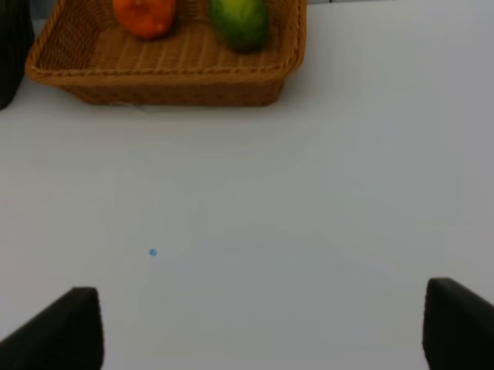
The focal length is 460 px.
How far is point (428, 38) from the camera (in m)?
0.552
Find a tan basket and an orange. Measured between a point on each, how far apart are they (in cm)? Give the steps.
Tan basket: at (82, 54), depth ~ 57.0 cm
Orange: at (147, 18), depth ~ 55.3 cm
Gap in the image plane ~ 8.9 cm
Depth gap = 57.0 - 55.3 = 1.7 cm
Total distance = sqrt(gap in the image plane**2 + depth gap**2) = sqrt(8.9**2 + 1.7**2) = 9.1 cm
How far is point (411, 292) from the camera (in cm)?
37.0
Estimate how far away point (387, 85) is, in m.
0.514
